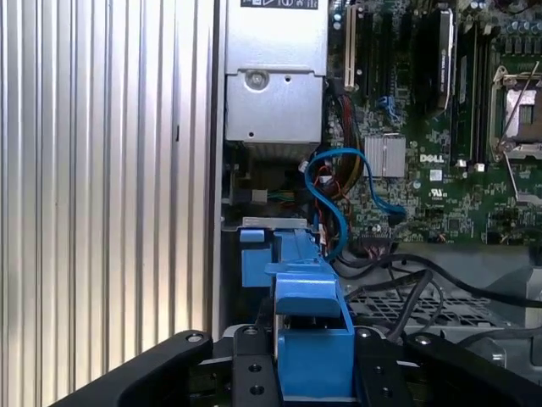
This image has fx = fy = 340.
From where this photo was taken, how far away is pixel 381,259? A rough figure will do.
Roughly 36 cm
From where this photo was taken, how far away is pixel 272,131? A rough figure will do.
Roughly 22 cm
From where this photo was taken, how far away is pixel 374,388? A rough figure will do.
Roughly 8 cm
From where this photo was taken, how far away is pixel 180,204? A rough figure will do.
Roughly 38 cm
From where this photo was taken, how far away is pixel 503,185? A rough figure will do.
Roughly 37 cm
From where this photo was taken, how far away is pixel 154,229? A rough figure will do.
Roughly 38 cm
